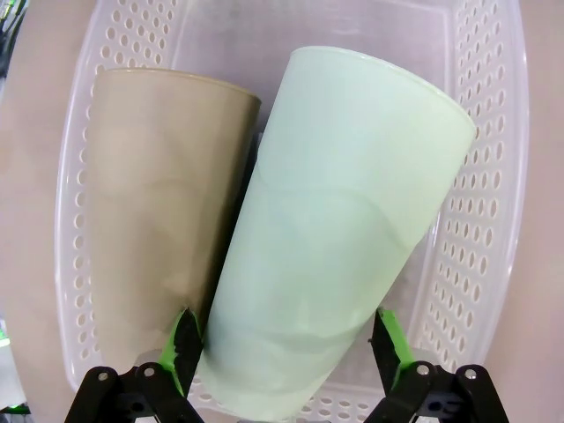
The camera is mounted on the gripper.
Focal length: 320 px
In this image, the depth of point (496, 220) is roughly 0.108 metres.
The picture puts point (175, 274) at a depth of 0.132 metres.
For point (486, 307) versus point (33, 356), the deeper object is point (33, 356).
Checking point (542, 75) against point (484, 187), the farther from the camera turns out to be point (542, 75).
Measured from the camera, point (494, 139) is 0.113 metres away.
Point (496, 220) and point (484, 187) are 0.022 metres apart.
